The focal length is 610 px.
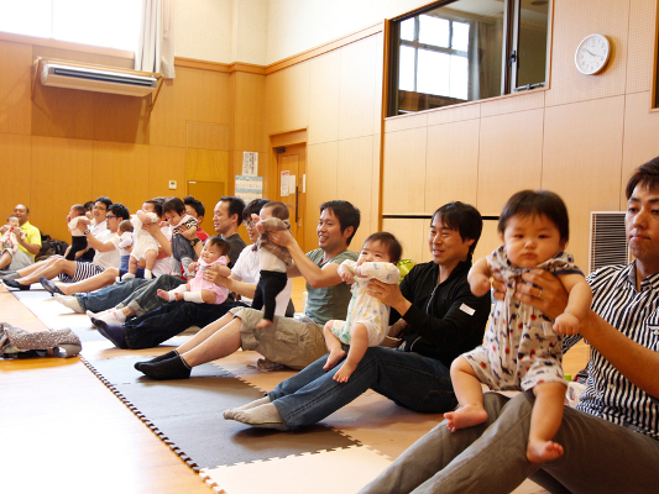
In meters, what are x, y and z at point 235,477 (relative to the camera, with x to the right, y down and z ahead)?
(-0.32, 0.79, 2.08)

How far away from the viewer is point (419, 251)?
8116 millimetres

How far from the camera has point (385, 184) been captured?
29.4 feet

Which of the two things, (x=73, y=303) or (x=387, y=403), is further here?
(x=73, y=303)

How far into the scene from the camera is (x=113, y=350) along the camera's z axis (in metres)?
4.15

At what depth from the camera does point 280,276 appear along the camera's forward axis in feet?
10.9

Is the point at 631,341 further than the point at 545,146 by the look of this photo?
No

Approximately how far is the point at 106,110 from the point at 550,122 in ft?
25.9

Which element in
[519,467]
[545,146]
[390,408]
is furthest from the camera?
[545,146]

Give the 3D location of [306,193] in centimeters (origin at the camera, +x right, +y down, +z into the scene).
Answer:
(-42, -97, 1094)

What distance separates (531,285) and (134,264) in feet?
14.3

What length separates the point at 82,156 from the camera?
10723 millimetres

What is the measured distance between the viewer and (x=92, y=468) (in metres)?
2.16

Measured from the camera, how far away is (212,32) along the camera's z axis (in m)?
11.7

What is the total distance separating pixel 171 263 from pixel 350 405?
9.12ft

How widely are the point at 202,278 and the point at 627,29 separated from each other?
4.53m

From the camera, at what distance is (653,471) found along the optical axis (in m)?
1.46

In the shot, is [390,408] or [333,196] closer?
[390,408]

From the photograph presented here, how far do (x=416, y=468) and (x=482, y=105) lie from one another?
6.37 m

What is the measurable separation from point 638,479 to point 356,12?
9.05 meters

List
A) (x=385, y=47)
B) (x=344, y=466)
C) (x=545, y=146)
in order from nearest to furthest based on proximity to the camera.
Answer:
1. (x=344, y=466)
2. (x=545, y=146)
3. (x=385, y=47)

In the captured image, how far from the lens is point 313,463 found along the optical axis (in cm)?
221

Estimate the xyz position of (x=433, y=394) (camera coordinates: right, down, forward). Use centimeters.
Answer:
(45, 63, 260)
